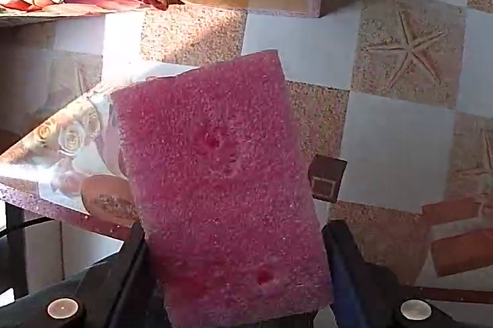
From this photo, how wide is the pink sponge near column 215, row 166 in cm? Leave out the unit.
4.5
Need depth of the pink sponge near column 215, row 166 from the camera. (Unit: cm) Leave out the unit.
10.6
